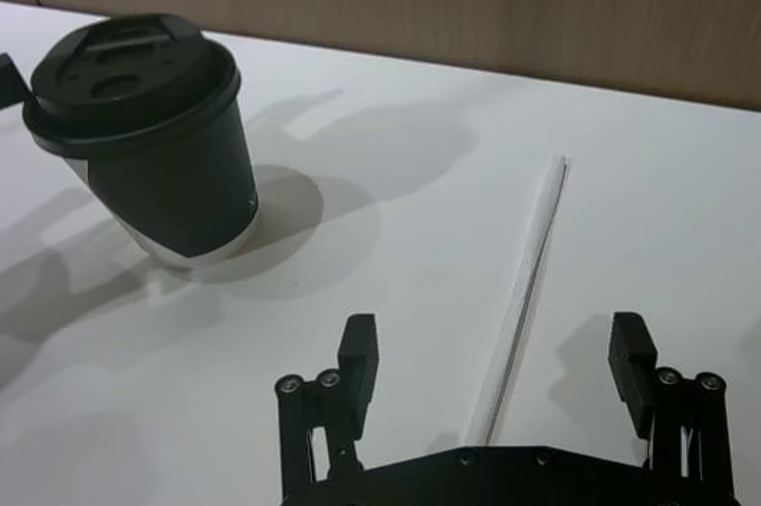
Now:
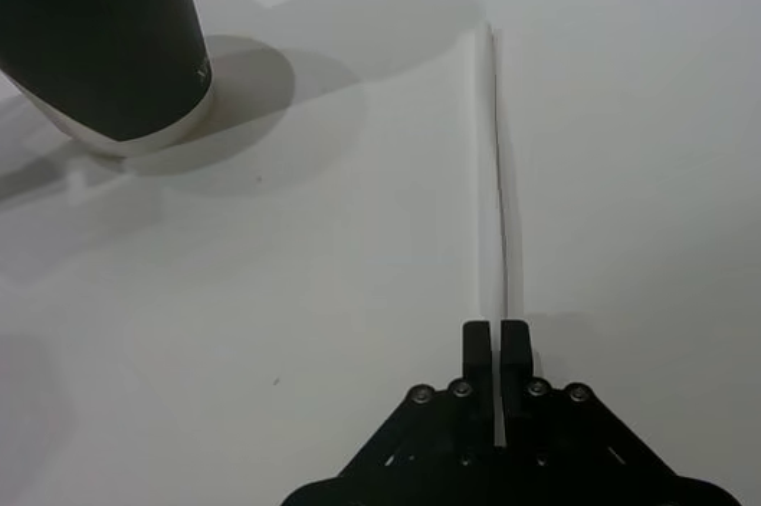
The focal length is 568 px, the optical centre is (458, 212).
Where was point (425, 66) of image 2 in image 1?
[427, 187]
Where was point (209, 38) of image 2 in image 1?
[256, 173]
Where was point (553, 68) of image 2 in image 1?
[530, 185]
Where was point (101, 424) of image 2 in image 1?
[178, 483]
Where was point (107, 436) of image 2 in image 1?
[182, 492]
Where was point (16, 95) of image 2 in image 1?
[108, 219]
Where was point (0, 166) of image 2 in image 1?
[95, 278]
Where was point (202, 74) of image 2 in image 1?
[251, 202]
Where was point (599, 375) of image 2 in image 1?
[562, 439]
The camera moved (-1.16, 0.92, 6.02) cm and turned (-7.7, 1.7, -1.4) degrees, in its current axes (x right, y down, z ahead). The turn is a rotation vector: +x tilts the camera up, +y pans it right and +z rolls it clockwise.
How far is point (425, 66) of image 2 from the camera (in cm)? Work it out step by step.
In image 1: (427, 187)
Lens distortion: small
Without the rotation = (427, 187) rotated by (7.7, -1.7, 1.4) degrees = (411, 108)
Shift in y = 108 - 66 = 42 px
Pixels from centre = 108 - 212 = -104 px
Depth = (focal length * move down - pixels from centre * move ahead) / shift = (568 * 0.92 - (-104) * 6.02) / 42 = (522.56 - (-626.08)) / 42 = 1148.64 / 42 = 27.3 cm
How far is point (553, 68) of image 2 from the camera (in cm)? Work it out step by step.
In image 1: (530, 185)
Lens distortion: small
Without the rotation = (530, 185) rotated by (7.7, -1.7, 1.4) degrees = (515, 109)
Shift in y = 109 - 68 = 41 px
Pixels from centre = 109 - 212 = -103 px
Depth = (focal length * move down - pixels from centre * move ahead) / shift = (568 * 0.92 - (-103) * 6.02) / 41 = (522.56 - (-620.06)) / 41 = 1142.62 / 41 = 27.9 cm
